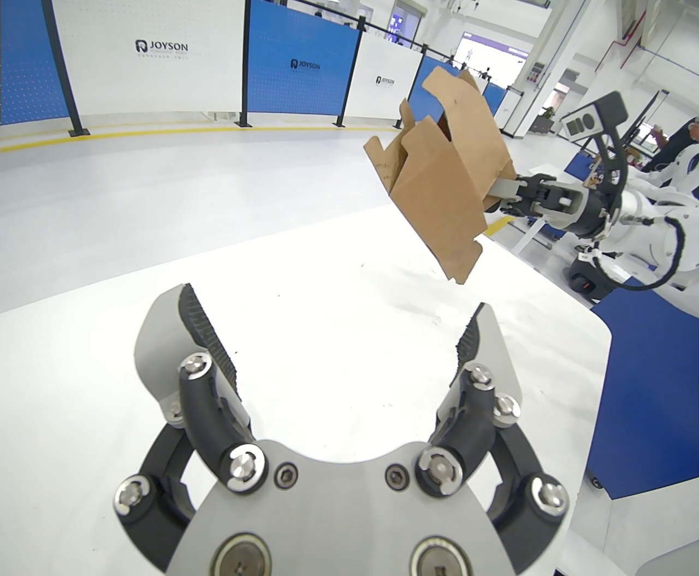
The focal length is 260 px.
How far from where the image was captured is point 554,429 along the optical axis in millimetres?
355

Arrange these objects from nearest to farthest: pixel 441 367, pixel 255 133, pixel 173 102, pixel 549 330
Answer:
pixel 441 367
pixel 549 330
pixel 173 102
pixel 255 133

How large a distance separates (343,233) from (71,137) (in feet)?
8.600

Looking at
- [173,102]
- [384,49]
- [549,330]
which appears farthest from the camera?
[384,49]

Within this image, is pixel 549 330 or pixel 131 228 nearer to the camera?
pixel 549 330

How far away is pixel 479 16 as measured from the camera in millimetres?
4625

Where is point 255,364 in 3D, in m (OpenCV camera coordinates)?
(-0.102, 0.084, 0.315)

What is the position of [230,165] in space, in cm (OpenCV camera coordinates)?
(-89.6, -105.8, 208.8)

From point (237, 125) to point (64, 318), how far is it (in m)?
3.109

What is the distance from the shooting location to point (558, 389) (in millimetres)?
409

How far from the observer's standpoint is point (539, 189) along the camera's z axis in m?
0.290

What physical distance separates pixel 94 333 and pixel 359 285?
0.367 metres

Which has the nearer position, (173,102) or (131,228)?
(131,228)

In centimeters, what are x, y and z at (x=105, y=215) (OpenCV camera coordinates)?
(-130.6, -44.7, 138.2)

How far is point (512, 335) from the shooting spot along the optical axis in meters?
0.469

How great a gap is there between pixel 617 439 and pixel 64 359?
1.571 meters

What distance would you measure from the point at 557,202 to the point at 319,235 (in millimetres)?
380

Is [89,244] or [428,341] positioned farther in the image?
[89,244]

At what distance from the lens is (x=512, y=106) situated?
5.061 meters

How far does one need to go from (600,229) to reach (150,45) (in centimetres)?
294.8

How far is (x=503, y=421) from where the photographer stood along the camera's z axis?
76mm

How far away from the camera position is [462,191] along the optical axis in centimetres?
27.7

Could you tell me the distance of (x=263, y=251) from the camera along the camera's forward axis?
1.501 ft
